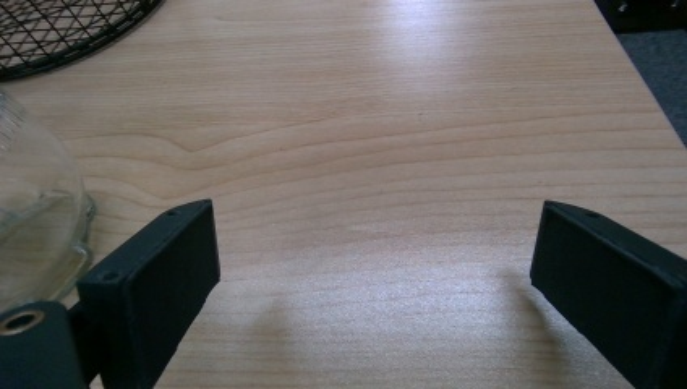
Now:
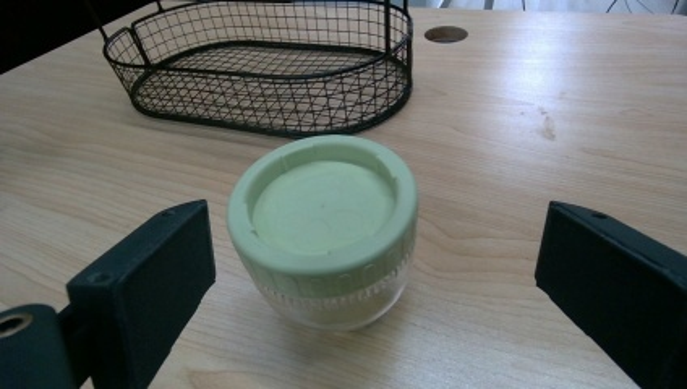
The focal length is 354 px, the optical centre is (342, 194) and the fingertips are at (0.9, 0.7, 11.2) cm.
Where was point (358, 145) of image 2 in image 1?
out of view
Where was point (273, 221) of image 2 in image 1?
out of view
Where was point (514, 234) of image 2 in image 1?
[270, 124]
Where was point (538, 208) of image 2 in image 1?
[304, 84]
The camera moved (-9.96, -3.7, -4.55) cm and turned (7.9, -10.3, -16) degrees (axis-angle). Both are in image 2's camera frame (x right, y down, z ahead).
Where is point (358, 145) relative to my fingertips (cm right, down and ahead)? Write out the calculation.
Same point in image 1: out of view, so can't triangulate
Depth ≈ 16.5 cm
Right of the camera = (x − centre x) × depth / focal length = (358 − 342) × 16.5 / 354 = 0.7 cm
Down from the camera = (y − centre y) × depth / focal length = (145 − 194) × 16.5 / 354 = -2.3 cm
Offset = (right, down, depth) − fingertips = (0.7, -2.3, 16.5) − (0.9, 0.7, 11.2) = (-0.2, -3.0, 5.3) cm
Between the fingers? no
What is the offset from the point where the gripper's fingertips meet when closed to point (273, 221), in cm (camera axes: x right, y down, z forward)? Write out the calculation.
Same point in image 1: out of view, so can't triangulate
Depth ≈ 15.0 cm
Right of the camera = (x − centre x) × depth / focal length = (273 − 342) × 15.0 / 354 = -2.9 cm
Down from the camera = (y − centre y) × depth / focal length = (221 − 194) × 15.0 / 354 = 1.1 cm
Offset = (right, down, depth) − fingertips = (-2.9, 1.1, 15.0) − (0.9, 0.7, 11.2) = (-3.8, 0.4, 3.8) cm
Between the fingers? no
